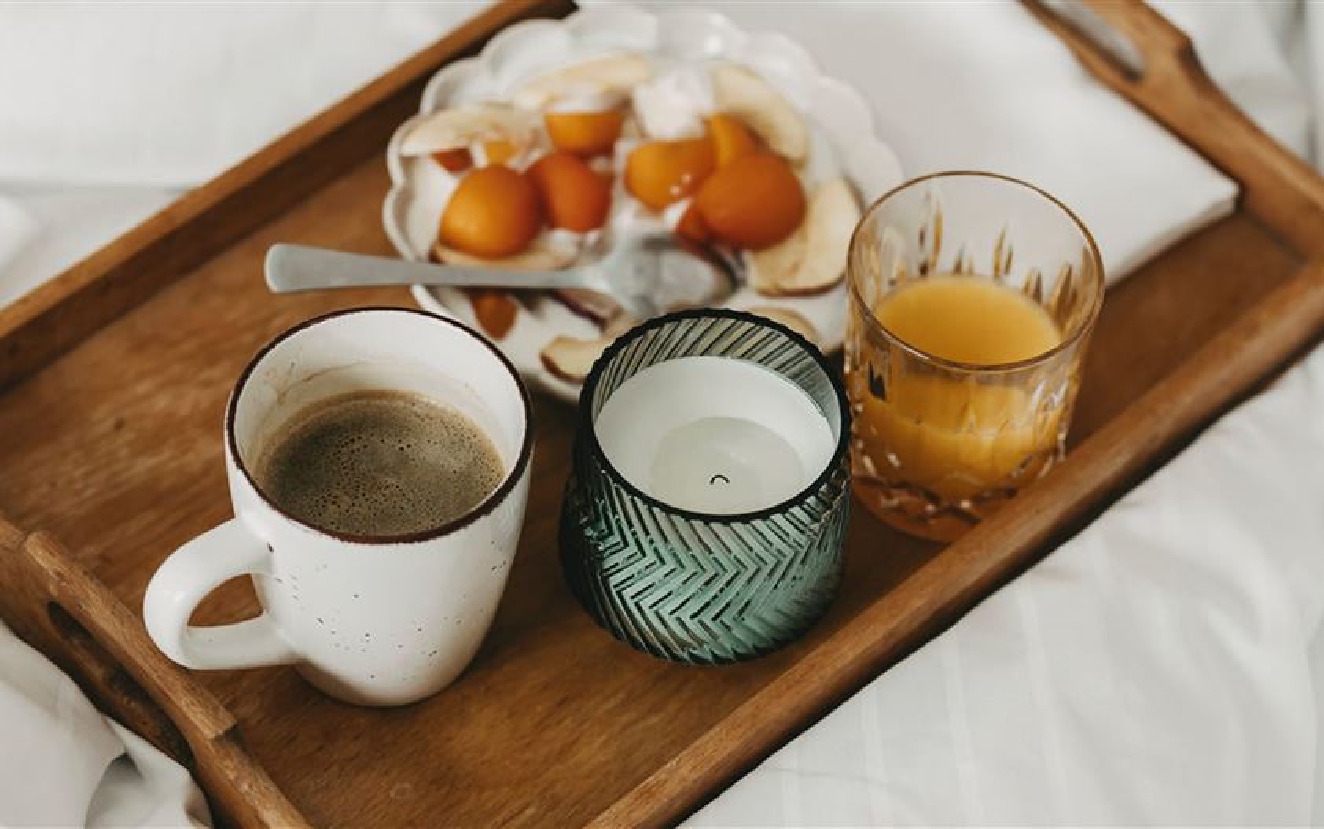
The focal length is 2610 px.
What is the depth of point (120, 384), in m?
0.837
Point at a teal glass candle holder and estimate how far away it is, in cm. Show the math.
Pixel: (683, 541)
Edges: (692, 661), (720, 312)
Size in the image = √((720 - 692)² + (661 - 312)²) = 350 px
Real size ≈ 10.2 cm
Distance from the camera = focal length · real size / size in the image = 2610 · 10.2 / 350 = 76.1 cm
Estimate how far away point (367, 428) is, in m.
0.757
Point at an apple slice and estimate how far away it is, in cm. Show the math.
Pixel: (585, 81)
Edges: (511, 98), (651, 66)
Size in the image = √((651 - 511)² + (98 - 66)²) = 144 px
Real size ≈ 4.9 cm
Distance from the camera = focal length · real size / size in the image = 2610 · 4.9 / 144 = 88.8 cm
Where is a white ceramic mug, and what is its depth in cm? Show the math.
Pixel: (345, 576)
Edges: (288, 661), (452, 321)
Size in the image = √((452 - 288)² + (661 - 321)²) = 377 px
Real size ≈ 10.6 cm
Distance from the camera = focal length · real size / size in the image = 2610 · 10.6 / 377 = 73.4 cm
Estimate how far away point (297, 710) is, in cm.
76.6
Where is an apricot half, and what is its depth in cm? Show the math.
Pixel: (752, 202)
Edges: (698, 213), (804, 191)
Size in the image = √((804 - 698)² + (213 - 191)²) = 108 px
Real size ≈ 3.5 cm
Distance from the camera = focal length · real size / size in the image = 2610 · 3.5 / 108 = 84.6 cm
